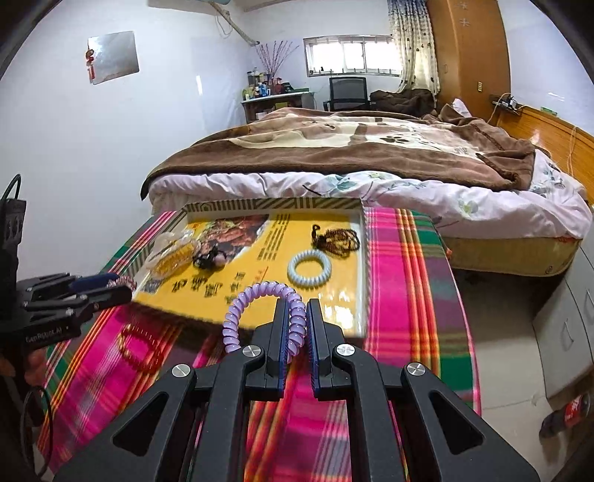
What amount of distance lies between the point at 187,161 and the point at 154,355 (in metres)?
0.79

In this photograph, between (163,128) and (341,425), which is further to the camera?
(163,128)

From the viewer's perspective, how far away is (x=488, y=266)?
0.52 meters

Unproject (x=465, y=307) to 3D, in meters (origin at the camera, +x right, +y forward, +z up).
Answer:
(0.671, 0.697, -0.230)

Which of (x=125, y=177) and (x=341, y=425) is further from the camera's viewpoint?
(x=125, y=177)

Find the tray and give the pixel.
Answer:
[362,267]

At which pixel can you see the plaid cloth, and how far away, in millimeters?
(405, 281), 243 millimeters

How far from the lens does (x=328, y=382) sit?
0.07m

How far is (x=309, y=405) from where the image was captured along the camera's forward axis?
0.16 m

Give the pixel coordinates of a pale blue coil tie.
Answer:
(309,267)

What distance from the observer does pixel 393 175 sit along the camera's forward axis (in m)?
0.58

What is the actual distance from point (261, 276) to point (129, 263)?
0.897ft

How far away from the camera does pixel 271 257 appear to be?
299mm

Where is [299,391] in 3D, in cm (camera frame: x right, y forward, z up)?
(0.4, 16.8, -12.1)

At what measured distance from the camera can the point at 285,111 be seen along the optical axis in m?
1.63

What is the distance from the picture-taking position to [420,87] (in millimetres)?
1761

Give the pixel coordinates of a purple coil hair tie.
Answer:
(258, 293)

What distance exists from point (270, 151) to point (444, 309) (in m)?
0.81

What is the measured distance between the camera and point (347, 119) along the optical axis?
134.8 cm

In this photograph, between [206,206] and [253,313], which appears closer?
[253,313]

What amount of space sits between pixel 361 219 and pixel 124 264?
419 millimetres
